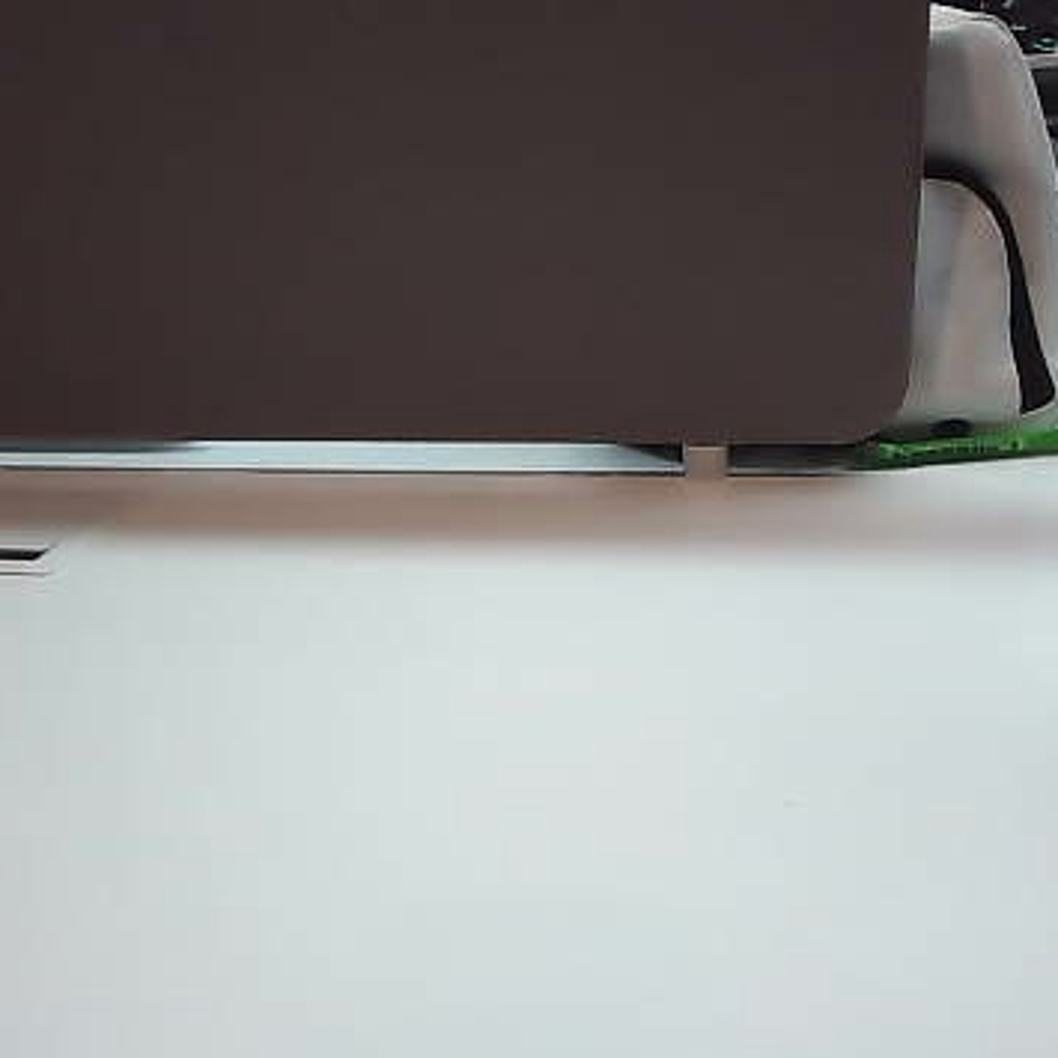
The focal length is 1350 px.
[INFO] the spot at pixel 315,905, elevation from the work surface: 0.0 centimeters
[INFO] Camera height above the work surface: 24.6 centimeters
